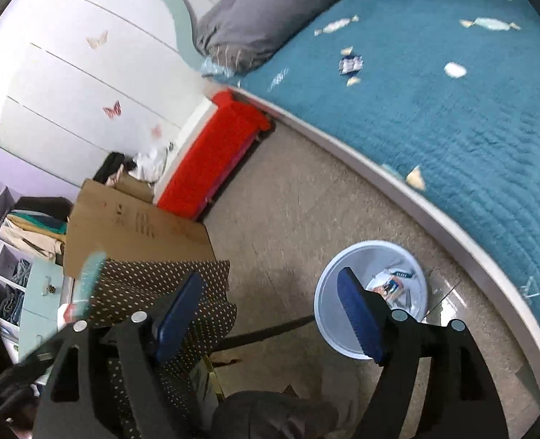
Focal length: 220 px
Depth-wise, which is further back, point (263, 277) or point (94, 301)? point (263, 277)
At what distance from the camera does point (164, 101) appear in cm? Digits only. 114
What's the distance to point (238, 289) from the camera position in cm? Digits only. 101
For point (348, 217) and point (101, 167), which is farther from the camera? point (101, 167)
